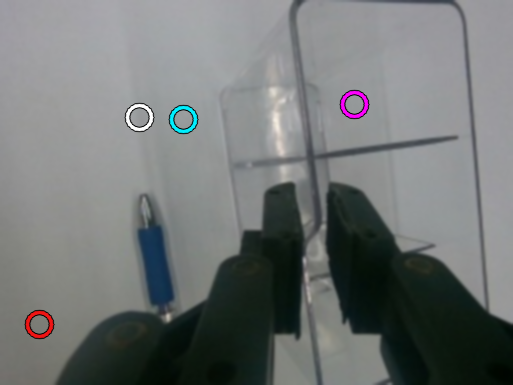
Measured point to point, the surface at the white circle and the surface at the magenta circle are 127 mm apart.
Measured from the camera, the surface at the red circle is 172 mm away.
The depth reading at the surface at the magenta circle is 216 mm.
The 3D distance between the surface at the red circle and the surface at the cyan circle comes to 122 mm.
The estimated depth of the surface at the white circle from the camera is 181 mm.
